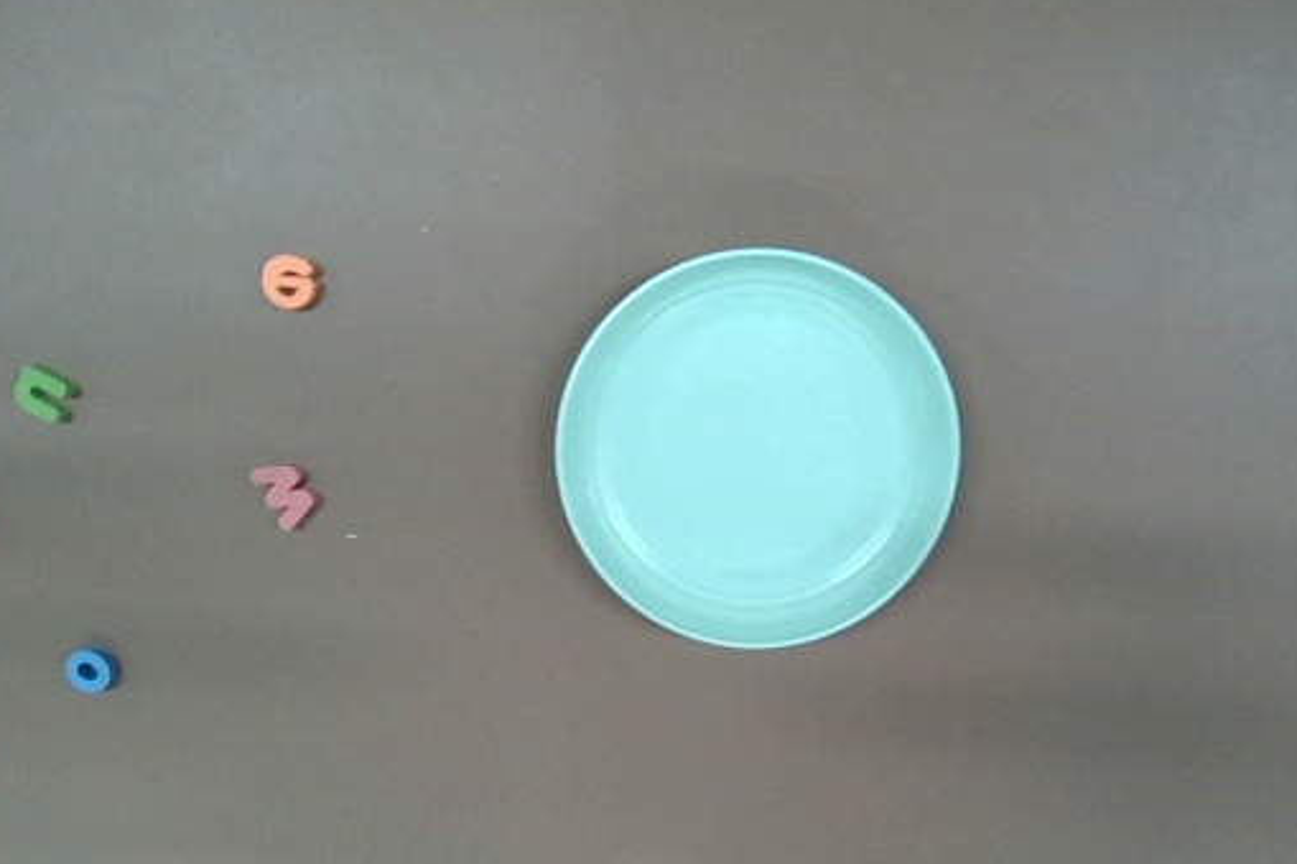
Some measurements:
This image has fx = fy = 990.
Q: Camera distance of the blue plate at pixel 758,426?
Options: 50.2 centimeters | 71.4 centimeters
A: 50.2 centimeters
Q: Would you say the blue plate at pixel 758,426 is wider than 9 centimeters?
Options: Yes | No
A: Yes
